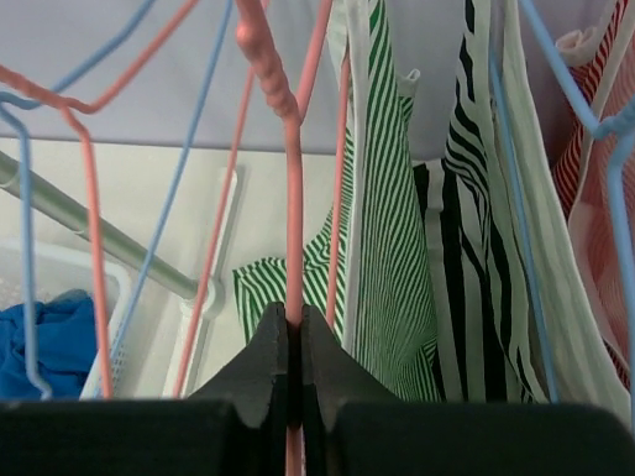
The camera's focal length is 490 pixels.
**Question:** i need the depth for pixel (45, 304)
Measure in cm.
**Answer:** 60.4

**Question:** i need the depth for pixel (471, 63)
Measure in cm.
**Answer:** 29.6

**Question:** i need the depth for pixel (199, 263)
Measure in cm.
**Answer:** 64.4

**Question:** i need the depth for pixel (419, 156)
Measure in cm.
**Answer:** 63.1

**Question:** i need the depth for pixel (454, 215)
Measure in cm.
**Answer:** 57.0

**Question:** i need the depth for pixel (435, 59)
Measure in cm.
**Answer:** 46.2

